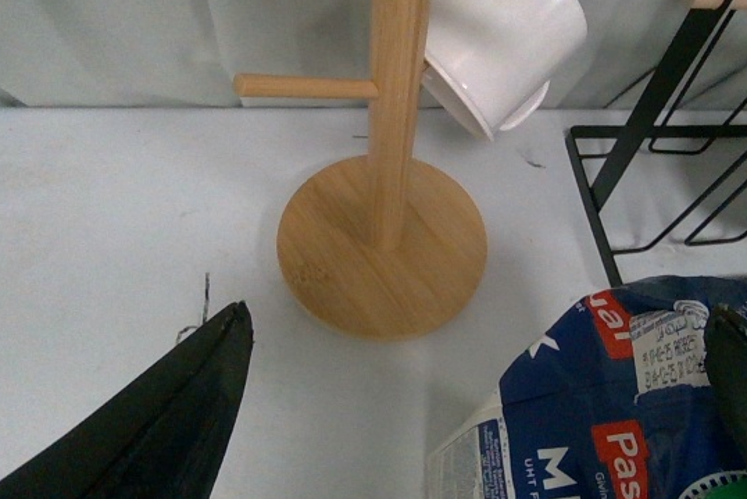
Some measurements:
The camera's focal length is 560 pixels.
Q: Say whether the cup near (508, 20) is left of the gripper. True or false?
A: False
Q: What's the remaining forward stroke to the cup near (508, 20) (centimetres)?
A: 15
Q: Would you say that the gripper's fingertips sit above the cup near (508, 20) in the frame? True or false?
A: False
